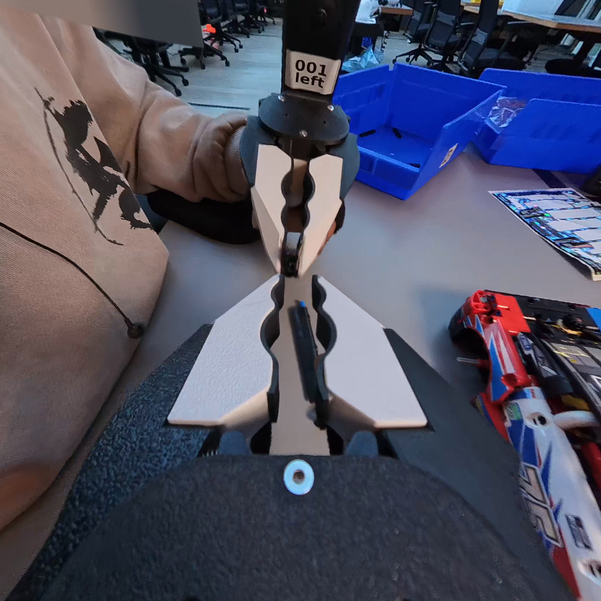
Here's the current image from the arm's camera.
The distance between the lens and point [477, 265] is 299 mm.
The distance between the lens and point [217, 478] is 49 mm.
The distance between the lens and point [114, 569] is 39 mm.
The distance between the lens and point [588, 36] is 2017 mm.
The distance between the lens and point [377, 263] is 293 mm.
